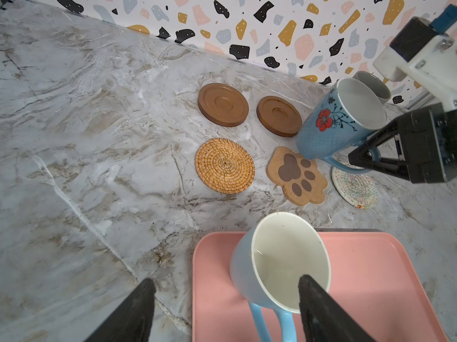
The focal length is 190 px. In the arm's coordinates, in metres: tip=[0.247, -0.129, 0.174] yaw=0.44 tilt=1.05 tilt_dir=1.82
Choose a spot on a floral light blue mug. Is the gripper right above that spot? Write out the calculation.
Floral light blue mug: at (338, 124)
Going straight down, the gripper lands at: (184, 297)
Gap right in the picture: about 0.160 m
Gap up in the picture: about 0.176 m
Picture right, in the arm's axes = (cos(yaw), sin(yaw)) = (cos(0.44), sin(0.44)) = (0.905, 0.426)
Picture up, in the arm's axes = (-sin(yaw), cos(yaw)) = (-0.426, 0.905)
Move = gap right * picture right + gap up * picture up = 0.160 * (0.905, 0.426) + 0.176 * (-0.426, 0.905) = (0.070, 0.227) m
Goal = tip + move = (0.247, -0.129) + (0.070, 0.227) = (0.317, 0.098) m
Length of the move = sqrt(0.070^2 + 0.227^2) = 0.238 m
Lined up (within 0.02 m)? 0.238 >= 0.02, so no
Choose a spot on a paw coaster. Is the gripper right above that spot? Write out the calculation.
Paw coaster: at (296, 175)
Going straight down, the gripper lands at: (184, 297)
Gap right in the picture: about 0.186 m
Gap up in the picture: about 0.184 m
Picture right, in the arm's axes = (cos(yaw), sin(yaw)) = (cos(0.44), sin(0.44)) = (0.905, 0.426)
Picture up, in the arm's axes = (-sin(yaw), cos(yaw)) = (-0.426, 0.905)
Move = gap right * picture right + gap up * picture up = 0.186 * (0.905, 0.426) + 0.184 * (-0.426, 0.905) = (0.090, 0.246) m
Goal = tip + move = (0.247, -0.129) + (0.090, 0.246) = (0.337, 0.117) m
Length of the move = sqrt(0.090^2 + 0.246^2) = 0.262 m
Lined up (within 0.02 m)? 0.262 >= 0.02, so no
